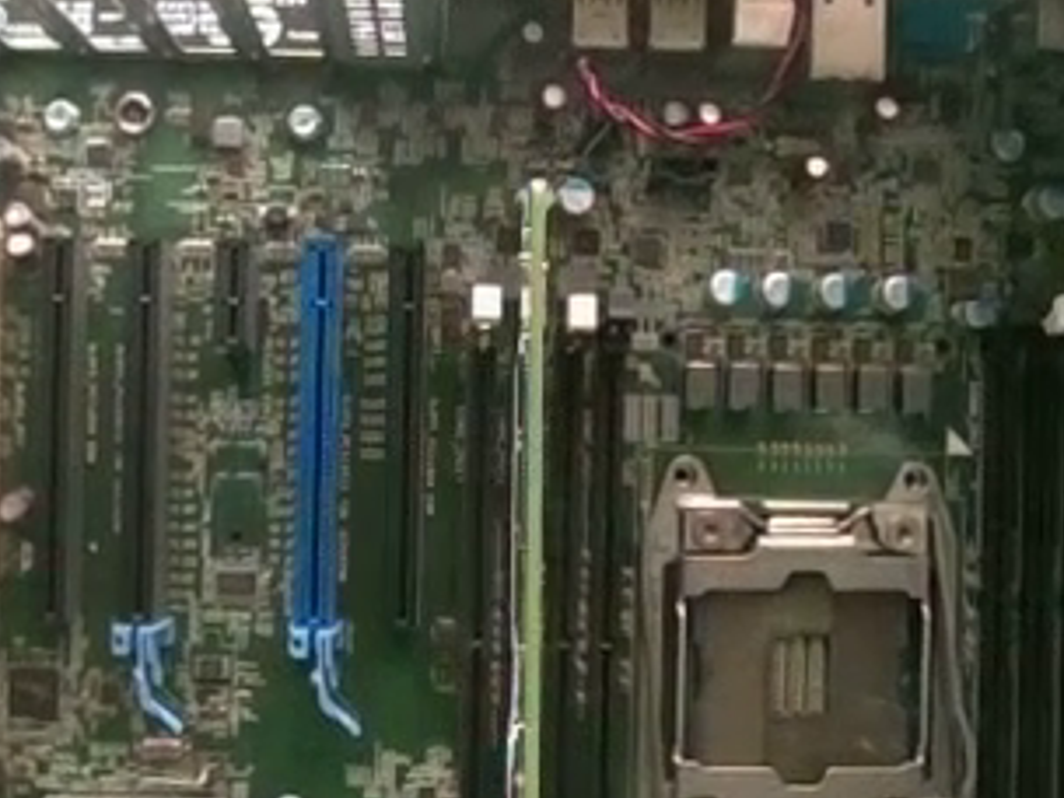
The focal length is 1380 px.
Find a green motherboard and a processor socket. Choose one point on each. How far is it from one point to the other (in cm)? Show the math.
Green motherboard: pixel (365, 355), depth ~ 33.2 cm
Processor socket: pixel (799, 673), depth ~ 33.0 cm
Difference across the image ~ 12.9 cm
Depth difference = 33.2 - 33.0 = 0.2 cm
Straight-line distance = sqrt(difference across the image**2 + depth difference**2) = sqrt(12.9**2 + 0.2**2) = 12.9 cm
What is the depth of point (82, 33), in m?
0.310
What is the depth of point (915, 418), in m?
0.334
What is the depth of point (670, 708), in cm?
33.0
